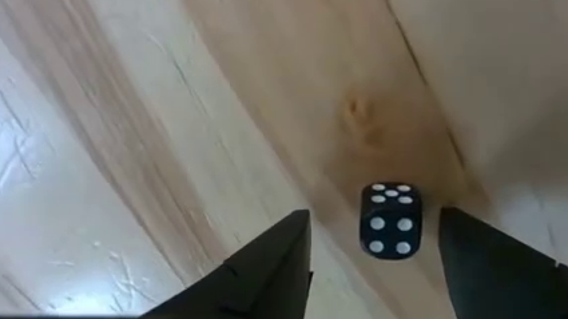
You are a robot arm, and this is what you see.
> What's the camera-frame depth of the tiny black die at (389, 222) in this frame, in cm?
9.1 centimeters.
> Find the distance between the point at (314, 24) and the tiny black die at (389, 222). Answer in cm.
4.4 centimeters.
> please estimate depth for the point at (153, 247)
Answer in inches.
4.7 inches.
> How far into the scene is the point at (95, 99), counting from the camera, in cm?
10.5 centimeters.
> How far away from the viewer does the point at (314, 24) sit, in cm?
8.8 centimeters.
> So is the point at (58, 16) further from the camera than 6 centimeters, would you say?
Yes.
